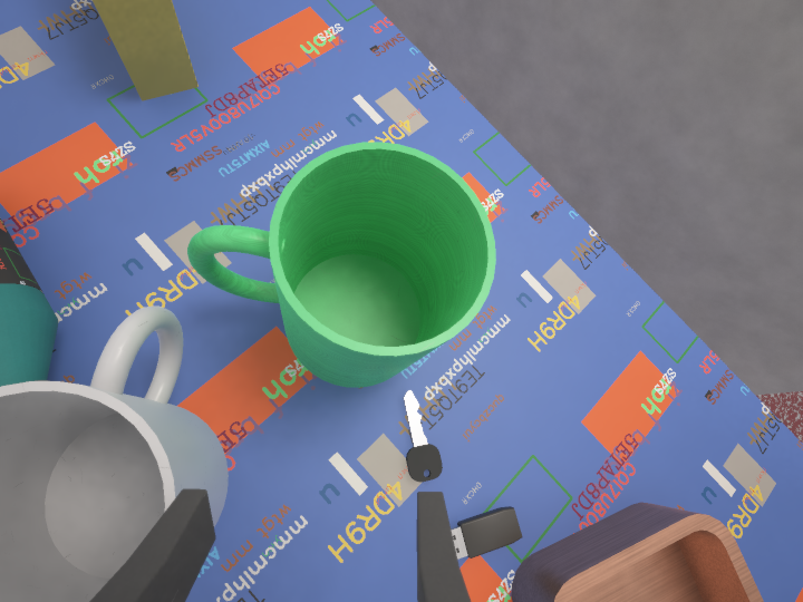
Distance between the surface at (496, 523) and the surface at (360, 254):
16.4 cm
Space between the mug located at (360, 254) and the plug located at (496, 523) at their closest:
8.3 cm
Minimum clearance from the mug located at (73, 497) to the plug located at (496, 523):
11.1 cm
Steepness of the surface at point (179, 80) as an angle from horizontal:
90°
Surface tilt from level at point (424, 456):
0°
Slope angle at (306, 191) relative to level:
90°
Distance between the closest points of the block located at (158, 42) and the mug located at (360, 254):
12.9 cm
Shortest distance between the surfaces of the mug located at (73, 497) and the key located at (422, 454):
9.1 cm
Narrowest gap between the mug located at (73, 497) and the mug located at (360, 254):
1.9 cm
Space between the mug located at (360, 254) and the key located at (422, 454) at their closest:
1.1 cm
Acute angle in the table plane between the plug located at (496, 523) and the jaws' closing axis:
15°
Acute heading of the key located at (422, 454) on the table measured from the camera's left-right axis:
78°
